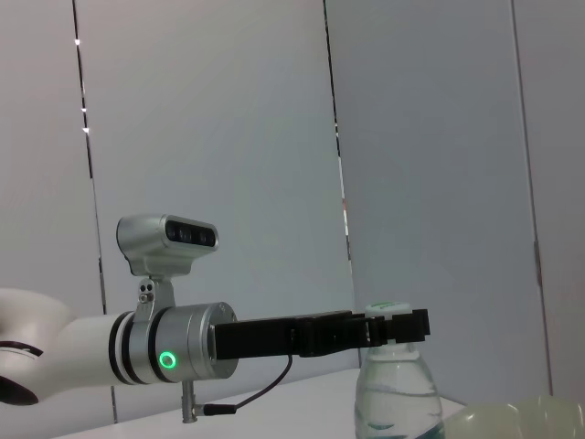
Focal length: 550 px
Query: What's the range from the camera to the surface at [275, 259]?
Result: 905 mm
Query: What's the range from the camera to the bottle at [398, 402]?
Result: 363 mm
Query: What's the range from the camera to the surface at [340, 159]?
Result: 947 mm
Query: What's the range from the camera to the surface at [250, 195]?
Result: 889 mm
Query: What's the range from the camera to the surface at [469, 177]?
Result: 669 mm
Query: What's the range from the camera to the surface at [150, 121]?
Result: 830 mm
